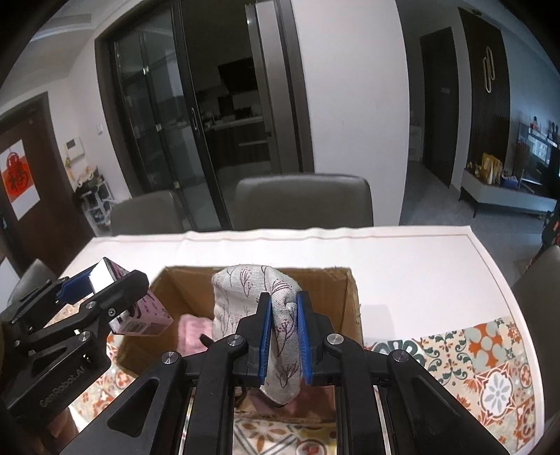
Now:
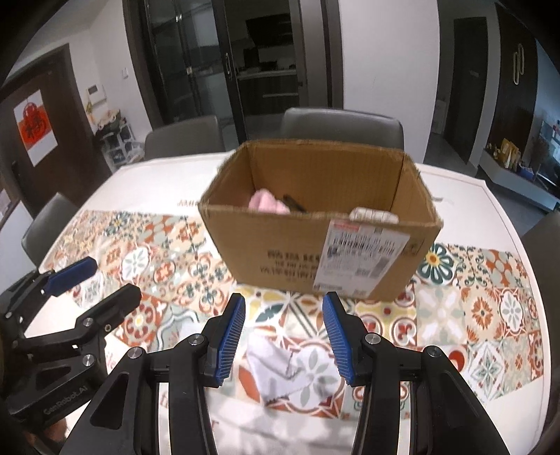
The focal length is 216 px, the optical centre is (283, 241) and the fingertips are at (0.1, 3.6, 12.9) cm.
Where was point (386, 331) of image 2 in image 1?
[330, 454]
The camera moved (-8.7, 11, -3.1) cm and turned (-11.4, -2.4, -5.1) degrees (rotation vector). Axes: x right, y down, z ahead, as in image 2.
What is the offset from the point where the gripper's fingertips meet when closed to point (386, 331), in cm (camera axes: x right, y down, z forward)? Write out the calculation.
Same point in image 1: (330, 454)
Lens distortion: too large to triangulate
Depth by eye ≈ 23.7 cm
Right of the camera ≈ 13.2 cm
Down from the camera ≈ 11.6 cm
Offset = (right, down, depth) − fingertips = (13.2, 11.6, 23.7) − (0.1, 3.6, 12.9) = (13.1, 8.0, 10.8) cm
If I closed now, would that point be between the fingertips? no
